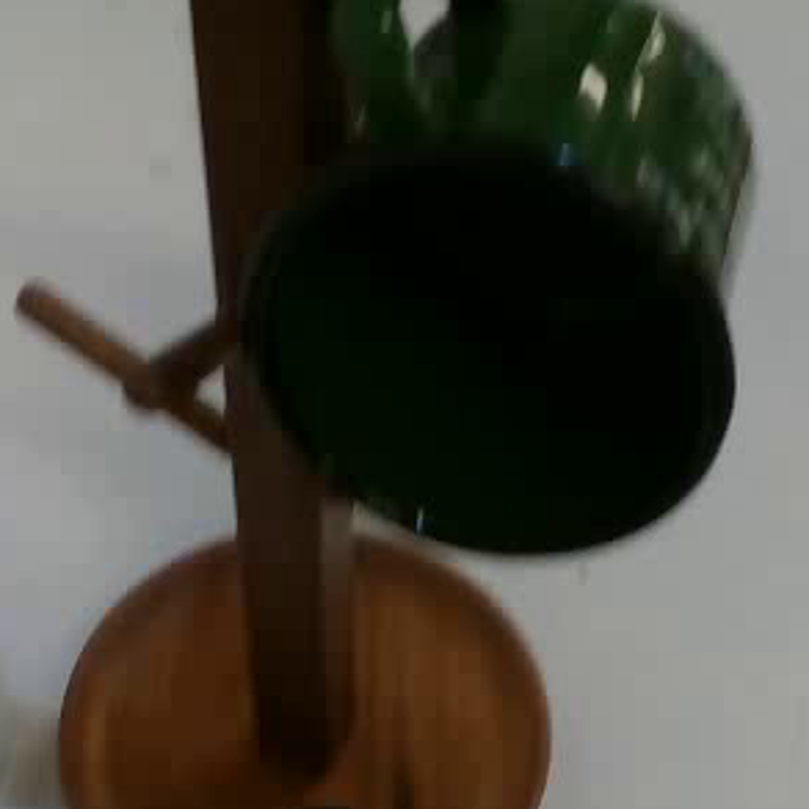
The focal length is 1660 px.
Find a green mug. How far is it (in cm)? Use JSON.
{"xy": [484, 327], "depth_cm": 35.2}
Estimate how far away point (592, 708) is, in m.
0.54
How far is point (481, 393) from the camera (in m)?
0.35
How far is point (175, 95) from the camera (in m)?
0.74
